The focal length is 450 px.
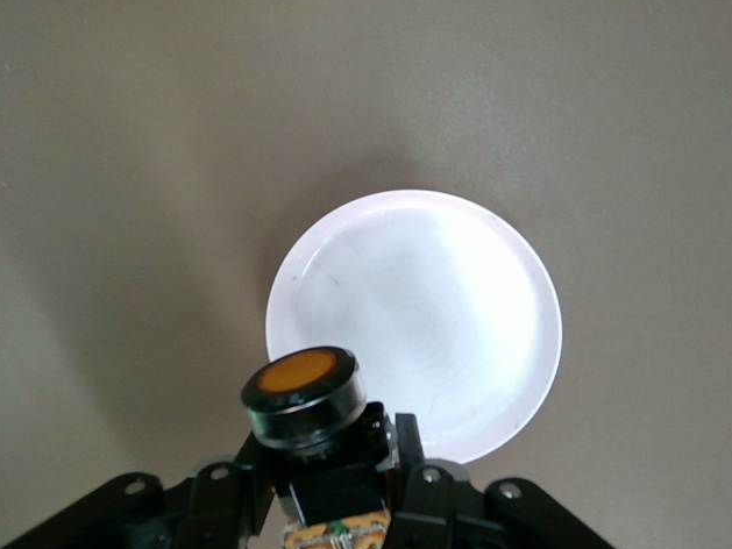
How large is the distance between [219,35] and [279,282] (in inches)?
6.16

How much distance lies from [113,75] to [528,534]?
333mm

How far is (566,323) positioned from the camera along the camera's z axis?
0.929 ft

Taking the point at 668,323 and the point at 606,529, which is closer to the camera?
the point at 668,323

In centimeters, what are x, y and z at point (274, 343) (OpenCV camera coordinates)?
(-6.0, 4.6, 29.7)

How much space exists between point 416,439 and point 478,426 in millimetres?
175

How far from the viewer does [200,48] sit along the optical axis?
0.915 feet

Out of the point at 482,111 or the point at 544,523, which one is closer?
the point at 544,523

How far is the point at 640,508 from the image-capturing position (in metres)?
0.301

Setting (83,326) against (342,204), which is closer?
(342,204)

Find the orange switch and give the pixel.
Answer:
(304, 408)

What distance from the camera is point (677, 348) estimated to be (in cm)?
27.7

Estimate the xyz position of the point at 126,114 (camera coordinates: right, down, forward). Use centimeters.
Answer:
(-15.6, -10.4, 29.4)

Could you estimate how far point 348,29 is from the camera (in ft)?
0.872

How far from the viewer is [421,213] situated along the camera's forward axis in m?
0.275

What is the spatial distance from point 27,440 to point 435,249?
1.147 ft

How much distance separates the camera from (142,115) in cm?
29.2

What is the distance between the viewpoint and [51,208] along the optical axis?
314 mm
